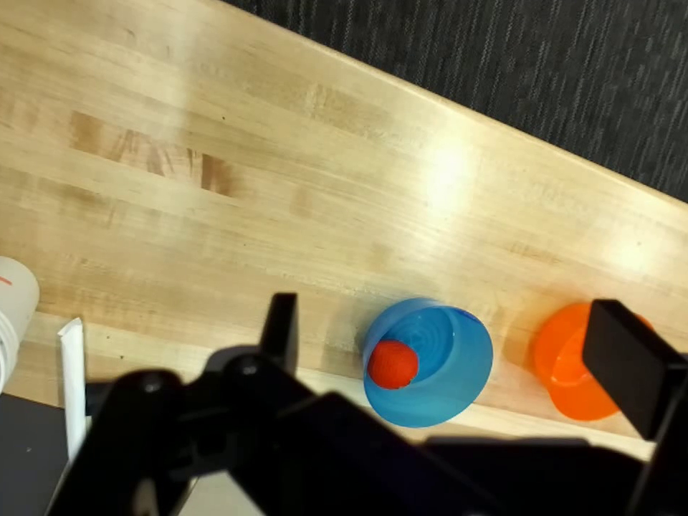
How far does the blue bowl at pixel [454, 380] lie from the point of view of this shot? Use inches. 19.6 inches
How far does the orange bowl at pixel [565, 345] lie from the point of view of this shot? Use inches. 19.9 inches
How far does the spot at [327, 64] lie from the point of view of this shot? Use inches. 15.7 inches
How far does the small red ball at pixel [393, 364] lie from the point of view of this shot? Use inches. 17.6 inches
How far does the spot at [462, 89] lie from the point of view of this shot? Use inches. 59.0 inches
How far does the spot at [201, 162] lie from the point of view of this shot? Use inches. 15.7 inches
